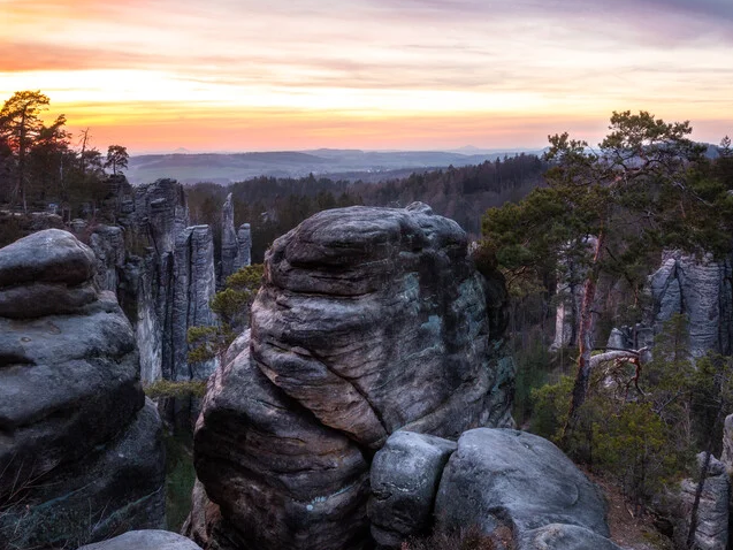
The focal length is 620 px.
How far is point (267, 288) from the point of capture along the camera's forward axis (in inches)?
648

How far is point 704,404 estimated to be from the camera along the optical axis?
3101 centimetres

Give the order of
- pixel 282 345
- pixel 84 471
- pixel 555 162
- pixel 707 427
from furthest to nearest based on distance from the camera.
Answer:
pixel 707 427, pixel 555 162, pixel 282 345, pixel 84 471

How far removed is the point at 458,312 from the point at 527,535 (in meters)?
8.03

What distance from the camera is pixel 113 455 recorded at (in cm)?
1262

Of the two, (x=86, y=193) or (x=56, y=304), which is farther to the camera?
(x=86, y=193)

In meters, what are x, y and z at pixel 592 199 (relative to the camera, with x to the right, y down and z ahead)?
(6.33, -2.10, 16.99)

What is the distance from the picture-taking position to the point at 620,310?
740 inches

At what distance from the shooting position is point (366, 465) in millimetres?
15211

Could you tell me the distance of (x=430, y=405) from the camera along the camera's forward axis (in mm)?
16747

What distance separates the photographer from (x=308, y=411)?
15.0m

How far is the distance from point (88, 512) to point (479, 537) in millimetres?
7344

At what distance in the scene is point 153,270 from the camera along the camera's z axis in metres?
49.2

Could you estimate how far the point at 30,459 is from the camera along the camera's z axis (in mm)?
11201

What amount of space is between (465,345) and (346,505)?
5.84m

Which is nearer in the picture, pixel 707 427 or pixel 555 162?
pixel 555 162

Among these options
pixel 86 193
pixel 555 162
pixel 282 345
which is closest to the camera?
pixel 282 345

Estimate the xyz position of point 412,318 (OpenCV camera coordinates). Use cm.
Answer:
(125, 116, 1643)

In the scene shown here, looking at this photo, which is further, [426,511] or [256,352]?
[256,352]

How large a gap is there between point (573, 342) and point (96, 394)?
40360 millimetres

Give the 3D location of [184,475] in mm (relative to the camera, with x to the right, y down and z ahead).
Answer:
(-9186, 10262, 32178)

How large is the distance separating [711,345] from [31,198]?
5055cm

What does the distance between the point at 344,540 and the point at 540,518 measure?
5.34m
